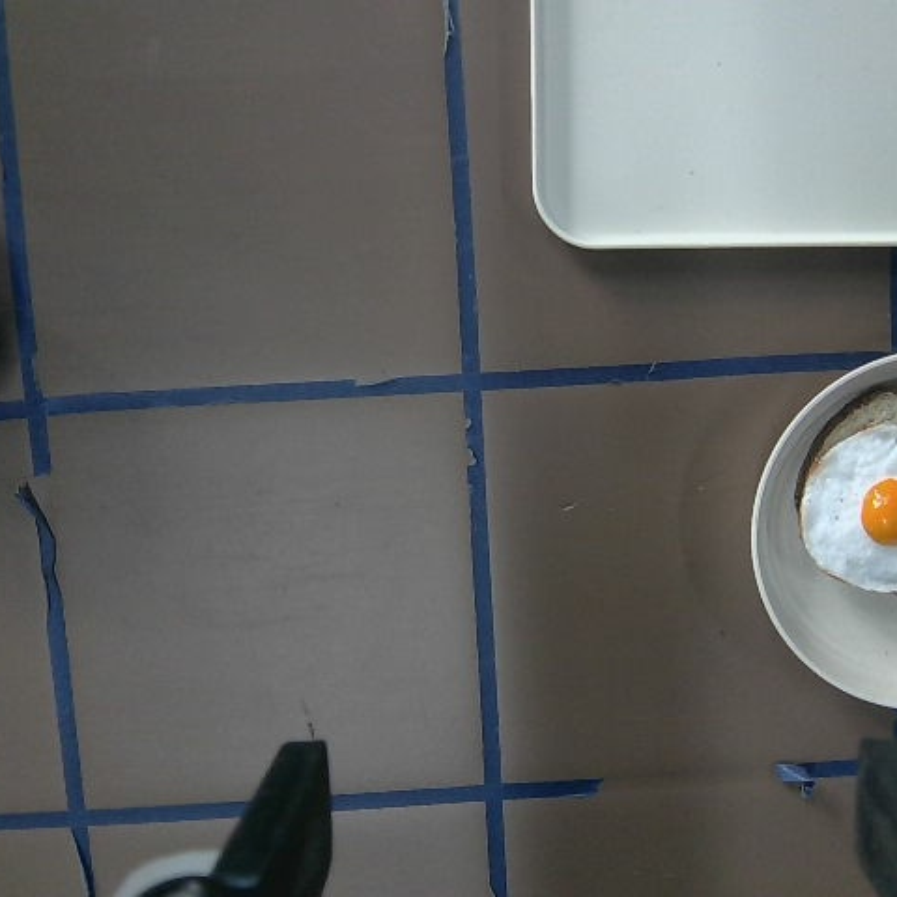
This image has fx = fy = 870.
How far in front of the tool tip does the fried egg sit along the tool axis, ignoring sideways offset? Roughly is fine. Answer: 299mm.
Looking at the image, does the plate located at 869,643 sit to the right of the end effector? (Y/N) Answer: Y.
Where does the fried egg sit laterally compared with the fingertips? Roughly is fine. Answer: Right: 178mm.
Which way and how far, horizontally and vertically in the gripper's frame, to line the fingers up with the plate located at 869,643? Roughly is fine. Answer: Right: 185mm, down: 89mm.
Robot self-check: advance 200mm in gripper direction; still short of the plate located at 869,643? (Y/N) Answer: Y.
